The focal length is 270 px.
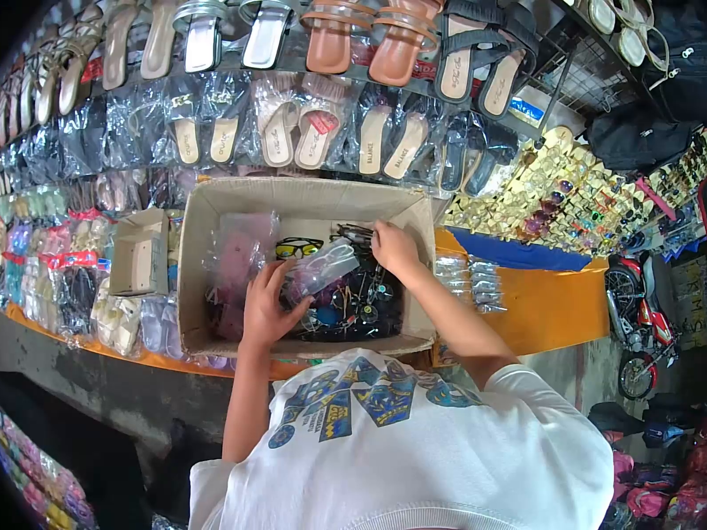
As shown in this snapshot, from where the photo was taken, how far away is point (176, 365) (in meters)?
0.661

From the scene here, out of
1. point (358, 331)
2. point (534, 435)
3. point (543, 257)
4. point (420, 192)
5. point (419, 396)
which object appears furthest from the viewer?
point (543, 257)

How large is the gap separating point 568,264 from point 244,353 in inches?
59.36

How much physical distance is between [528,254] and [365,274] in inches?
34.23

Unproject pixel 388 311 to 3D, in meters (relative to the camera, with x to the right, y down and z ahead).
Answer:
(0.092, 0.123, 0.701)

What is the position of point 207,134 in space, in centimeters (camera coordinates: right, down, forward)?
(-29.7, -26.2, 44.3)

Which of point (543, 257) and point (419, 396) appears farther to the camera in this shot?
point (543, 257)

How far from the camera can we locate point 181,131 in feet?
1.427

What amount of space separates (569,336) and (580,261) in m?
0.420

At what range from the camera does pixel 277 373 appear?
75.5 centimetres

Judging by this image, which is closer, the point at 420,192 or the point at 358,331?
the point at 420,192

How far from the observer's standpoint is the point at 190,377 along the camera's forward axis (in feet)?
4.136

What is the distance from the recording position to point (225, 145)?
1.564 ft

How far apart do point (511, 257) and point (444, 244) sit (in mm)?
409

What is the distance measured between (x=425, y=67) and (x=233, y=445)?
30.98 inches

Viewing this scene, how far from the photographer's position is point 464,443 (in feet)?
0.564

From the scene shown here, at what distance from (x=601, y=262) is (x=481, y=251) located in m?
1.028

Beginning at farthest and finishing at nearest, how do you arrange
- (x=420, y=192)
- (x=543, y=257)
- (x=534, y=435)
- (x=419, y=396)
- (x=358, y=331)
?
(x=543, y=257)
(x=358, y=331)
(x=420, y=192)
(x=419, y=396)
(x=534, y=435)

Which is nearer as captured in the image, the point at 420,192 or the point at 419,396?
the point at 419,396

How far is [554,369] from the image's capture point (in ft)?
5.362

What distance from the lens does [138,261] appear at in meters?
0.619

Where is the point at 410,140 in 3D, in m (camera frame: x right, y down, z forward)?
(0.117, -0.263, 0.523)

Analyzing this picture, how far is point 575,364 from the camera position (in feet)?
5.662
